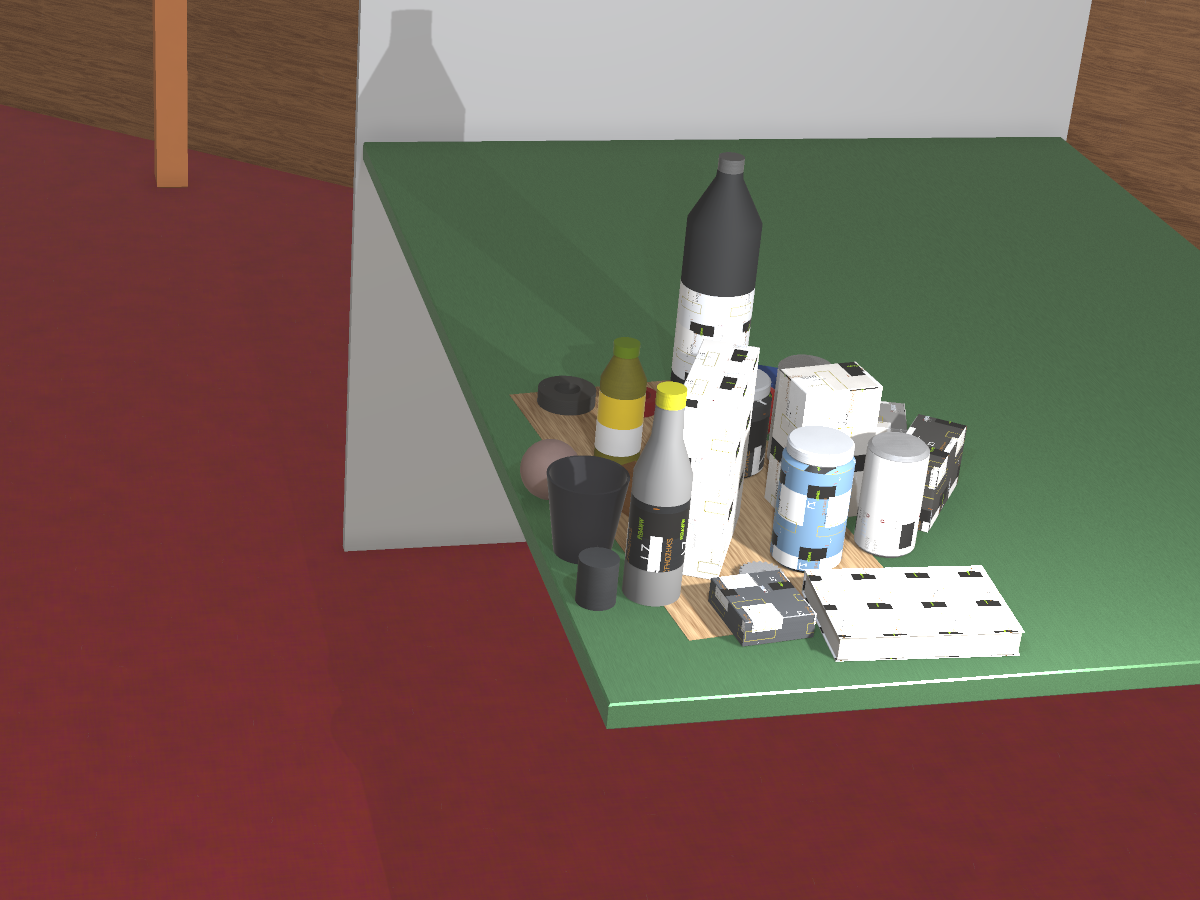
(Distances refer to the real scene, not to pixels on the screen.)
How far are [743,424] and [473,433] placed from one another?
1430mm

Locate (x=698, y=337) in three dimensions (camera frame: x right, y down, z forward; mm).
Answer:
(115, -132, 2611)

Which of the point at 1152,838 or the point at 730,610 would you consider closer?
the point at 730,610

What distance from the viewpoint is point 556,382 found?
2660 millimetres

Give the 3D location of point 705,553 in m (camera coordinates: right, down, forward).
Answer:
(0.109, 0.107, 2.298)

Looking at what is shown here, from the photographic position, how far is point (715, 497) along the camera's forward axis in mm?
2267

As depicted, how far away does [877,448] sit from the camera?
233.9cm

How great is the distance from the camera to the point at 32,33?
5441 mm

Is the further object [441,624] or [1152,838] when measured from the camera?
[441,624]

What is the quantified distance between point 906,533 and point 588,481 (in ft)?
1.13

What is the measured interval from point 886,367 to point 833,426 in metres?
0.45

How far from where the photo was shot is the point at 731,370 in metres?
2.29

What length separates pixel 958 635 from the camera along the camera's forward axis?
7.226ft

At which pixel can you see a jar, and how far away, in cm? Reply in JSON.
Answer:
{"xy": [813, 498], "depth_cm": 229.1}

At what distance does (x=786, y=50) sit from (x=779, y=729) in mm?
1062

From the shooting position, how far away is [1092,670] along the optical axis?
7.271ft

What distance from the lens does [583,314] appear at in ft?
9.50

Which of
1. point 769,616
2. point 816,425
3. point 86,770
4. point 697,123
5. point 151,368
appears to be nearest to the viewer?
point 769,616
